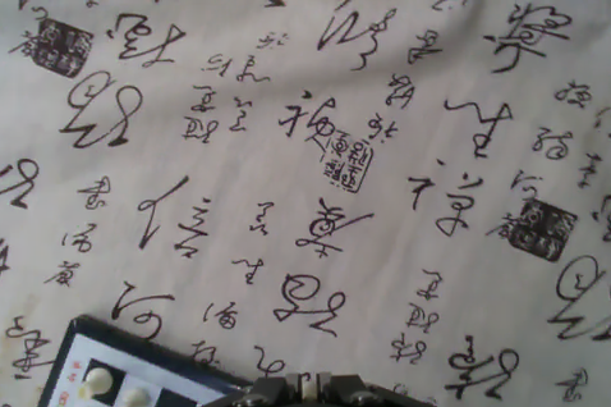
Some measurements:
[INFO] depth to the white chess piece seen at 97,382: 33 cm.
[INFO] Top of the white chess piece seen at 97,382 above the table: 2 cm.
